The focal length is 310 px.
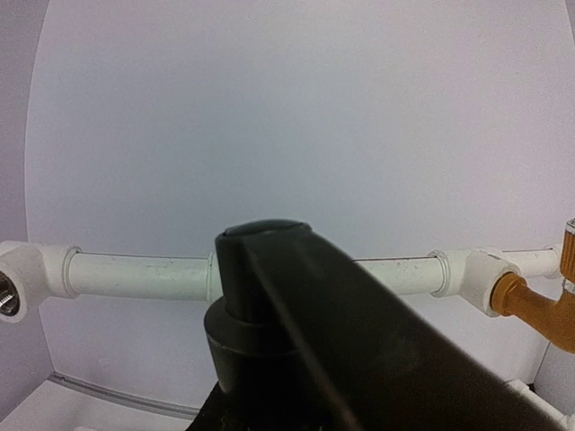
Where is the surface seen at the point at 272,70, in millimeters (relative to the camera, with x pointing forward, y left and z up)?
(448, 13, 227)

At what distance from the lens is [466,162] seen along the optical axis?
1.503ft

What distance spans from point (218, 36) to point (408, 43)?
1.032 ft

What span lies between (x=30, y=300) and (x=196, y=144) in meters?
0.375

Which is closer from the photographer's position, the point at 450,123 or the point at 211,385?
the point at 450,123

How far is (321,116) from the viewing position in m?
0.456

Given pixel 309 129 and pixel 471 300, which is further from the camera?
pixel 309 129

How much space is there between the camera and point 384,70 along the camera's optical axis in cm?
44.3

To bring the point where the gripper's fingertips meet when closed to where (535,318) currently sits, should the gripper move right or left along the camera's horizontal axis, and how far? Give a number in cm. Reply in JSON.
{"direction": "right", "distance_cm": 14.2}

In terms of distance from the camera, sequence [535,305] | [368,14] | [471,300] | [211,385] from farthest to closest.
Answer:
[211,385] > [368,14] > [471,300] > [535,305]

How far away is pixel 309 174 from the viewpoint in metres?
0.469

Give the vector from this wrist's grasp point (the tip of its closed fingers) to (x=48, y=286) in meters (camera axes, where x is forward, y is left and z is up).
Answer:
(0.049, 0.138, 0.010)

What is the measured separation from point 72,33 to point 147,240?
442 mm

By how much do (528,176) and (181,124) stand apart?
2.082ft

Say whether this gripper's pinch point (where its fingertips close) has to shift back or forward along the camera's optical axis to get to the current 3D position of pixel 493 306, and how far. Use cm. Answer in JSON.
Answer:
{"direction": "forward", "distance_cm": 6.5}

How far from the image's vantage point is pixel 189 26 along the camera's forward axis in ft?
1.442

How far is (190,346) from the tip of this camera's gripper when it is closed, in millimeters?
487

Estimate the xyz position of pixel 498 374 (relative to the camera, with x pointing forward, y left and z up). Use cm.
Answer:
(52.1, -49.5, -36.2)

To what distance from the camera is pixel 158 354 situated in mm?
517

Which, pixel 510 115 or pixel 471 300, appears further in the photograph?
pixel 510 115

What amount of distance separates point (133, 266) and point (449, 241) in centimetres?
49.0

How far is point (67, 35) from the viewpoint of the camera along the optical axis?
43.8 centimetres

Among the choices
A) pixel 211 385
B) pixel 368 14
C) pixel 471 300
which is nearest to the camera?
pixel 471 300

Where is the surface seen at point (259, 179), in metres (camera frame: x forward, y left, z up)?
(0.471, 0.033, 0.056)

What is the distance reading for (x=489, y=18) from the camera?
0.415m

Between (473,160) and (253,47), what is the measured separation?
412 millimetres

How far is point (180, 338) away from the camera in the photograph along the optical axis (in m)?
0.511
